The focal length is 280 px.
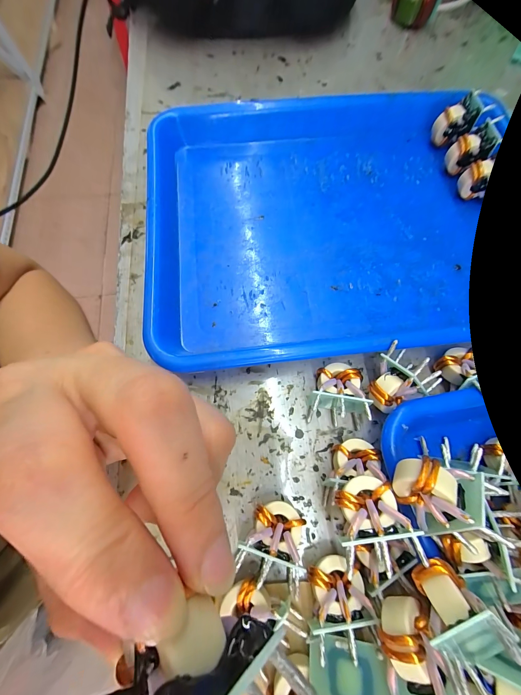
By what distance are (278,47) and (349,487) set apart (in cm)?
46.6

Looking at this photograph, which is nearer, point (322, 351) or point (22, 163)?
point (322, 351)

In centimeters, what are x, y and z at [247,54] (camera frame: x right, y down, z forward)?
(-1.5, -34.6, 32.6)

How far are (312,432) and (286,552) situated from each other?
71mm

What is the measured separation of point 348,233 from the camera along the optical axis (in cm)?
24.5

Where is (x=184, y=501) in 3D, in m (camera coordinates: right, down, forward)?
(-0.017, 0.034, 0.061)

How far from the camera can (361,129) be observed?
0.27 m

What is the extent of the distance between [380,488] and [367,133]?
1.028ft

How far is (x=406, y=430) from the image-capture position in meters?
0.17

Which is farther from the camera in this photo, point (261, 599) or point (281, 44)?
point (281, 44)

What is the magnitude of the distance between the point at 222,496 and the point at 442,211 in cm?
30.4

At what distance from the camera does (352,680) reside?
132 millimetres

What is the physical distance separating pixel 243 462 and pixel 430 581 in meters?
0.11

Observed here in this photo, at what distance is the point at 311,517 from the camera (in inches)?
7.07

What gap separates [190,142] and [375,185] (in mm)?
183

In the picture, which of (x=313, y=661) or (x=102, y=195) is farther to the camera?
(x=102, y=195)

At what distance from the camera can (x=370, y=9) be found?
334mm

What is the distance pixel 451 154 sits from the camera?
247 millimetres

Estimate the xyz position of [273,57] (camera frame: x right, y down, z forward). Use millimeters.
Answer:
(15, -338, 321)

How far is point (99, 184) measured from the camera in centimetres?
139.5

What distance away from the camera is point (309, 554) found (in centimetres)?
17.4

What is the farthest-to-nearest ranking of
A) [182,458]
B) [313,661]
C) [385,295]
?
[385,295] > [313,661] > [182,458]

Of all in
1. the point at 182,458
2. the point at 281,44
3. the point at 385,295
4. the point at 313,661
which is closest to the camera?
the point at 182,458
